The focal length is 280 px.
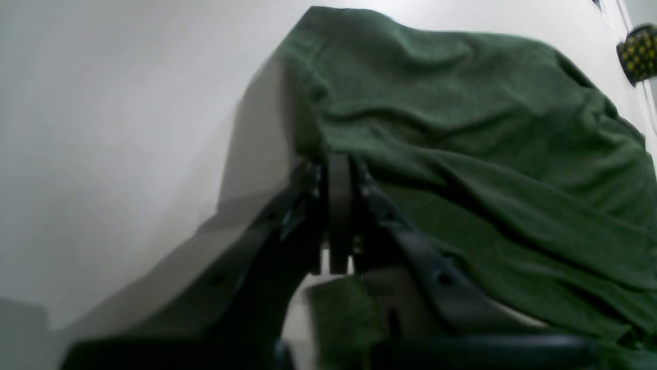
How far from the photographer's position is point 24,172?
111 millimetres

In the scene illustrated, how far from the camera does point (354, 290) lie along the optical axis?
15.1cm

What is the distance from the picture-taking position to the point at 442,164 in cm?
18.1

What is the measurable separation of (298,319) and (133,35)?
165 millimetres

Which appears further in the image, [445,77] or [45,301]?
[445,77]

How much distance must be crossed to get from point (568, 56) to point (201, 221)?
49.1cm

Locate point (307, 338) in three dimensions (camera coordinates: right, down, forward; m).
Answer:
(-0.013, 0.076, 0.140)

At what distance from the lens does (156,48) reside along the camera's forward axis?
141mm

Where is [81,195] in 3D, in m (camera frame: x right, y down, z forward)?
(-0.108, 0.003, 0.118)

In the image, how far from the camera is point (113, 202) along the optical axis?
0.400 feet

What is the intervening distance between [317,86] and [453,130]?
10.0 centimetres

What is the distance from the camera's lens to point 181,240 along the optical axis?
0.130 metres

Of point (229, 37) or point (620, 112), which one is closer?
point (229, 37)

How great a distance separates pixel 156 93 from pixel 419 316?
151mm

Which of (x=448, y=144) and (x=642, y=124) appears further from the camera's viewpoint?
(x=642, y=124)

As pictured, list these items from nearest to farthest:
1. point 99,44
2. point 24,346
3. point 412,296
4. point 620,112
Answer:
1. point 412,296
2. point 24,346
3. point 99,44
4. point 620,112

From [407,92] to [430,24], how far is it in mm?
94

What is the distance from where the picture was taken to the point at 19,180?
11.0cm

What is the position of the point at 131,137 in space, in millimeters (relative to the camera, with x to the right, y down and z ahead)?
(-94, -24, 130)

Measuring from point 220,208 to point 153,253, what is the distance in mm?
34

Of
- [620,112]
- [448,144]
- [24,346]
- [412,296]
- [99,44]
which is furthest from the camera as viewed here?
[620,112]

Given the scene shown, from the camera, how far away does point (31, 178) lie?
0.112 metres

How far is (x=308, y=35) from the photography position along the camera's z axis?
0.582ft
